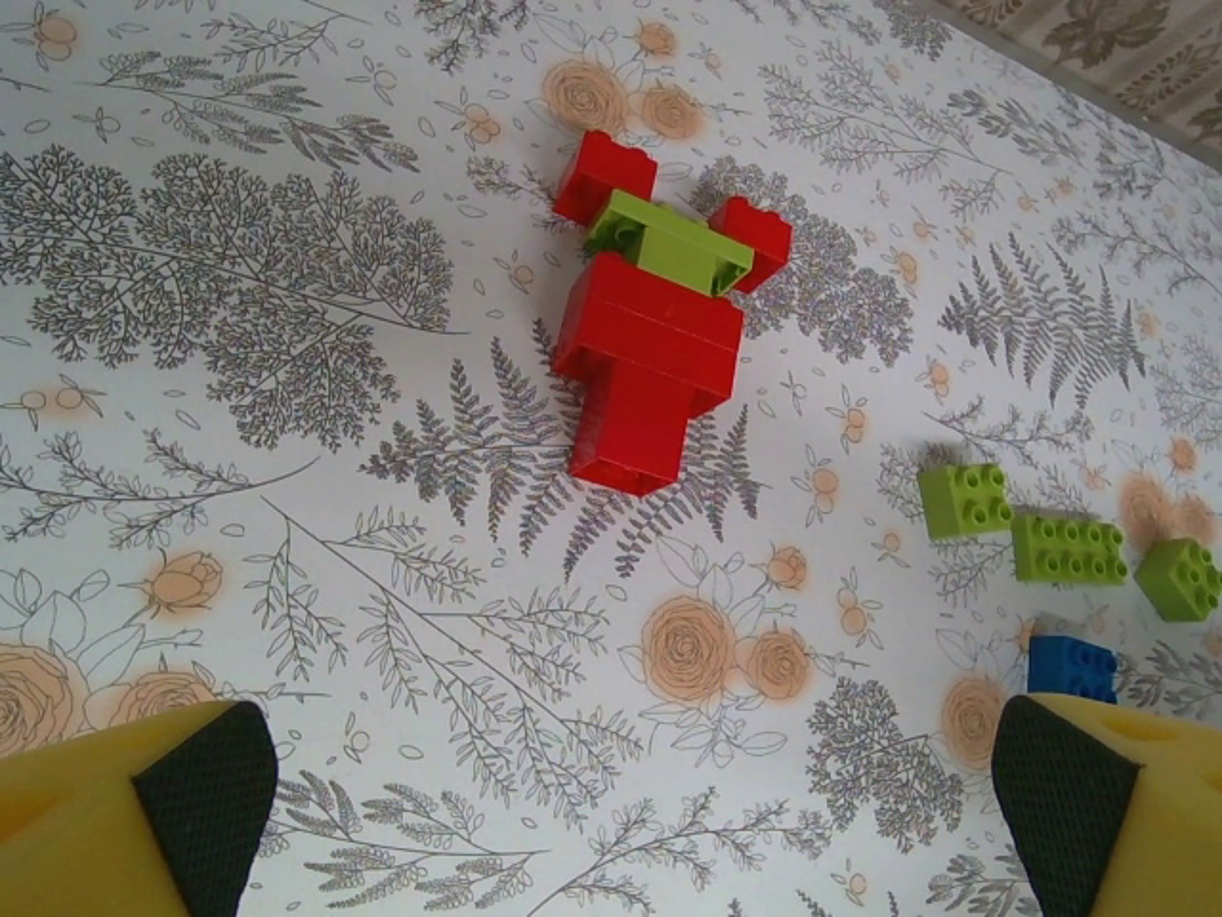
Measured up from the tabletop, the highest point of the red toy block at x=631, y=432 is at 0.032 meters.
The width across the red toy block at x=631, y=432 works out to 0.038 meters.
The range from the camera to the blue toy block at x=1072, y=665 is 0.335 meters.
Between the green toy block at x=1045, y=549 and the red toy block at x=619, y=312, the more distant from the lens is the green toy block.
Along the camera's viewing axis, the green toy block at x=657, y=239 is 0.286 meters out.
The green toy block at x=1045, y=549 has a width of 0.030 meters.
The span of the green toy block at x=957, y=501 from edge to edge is 0.035 meters.
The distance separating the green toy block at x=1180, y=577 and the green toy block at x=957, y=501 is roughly 0.148 meters.
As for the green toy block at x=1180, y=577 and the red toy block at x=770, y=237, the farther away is the green toy block.
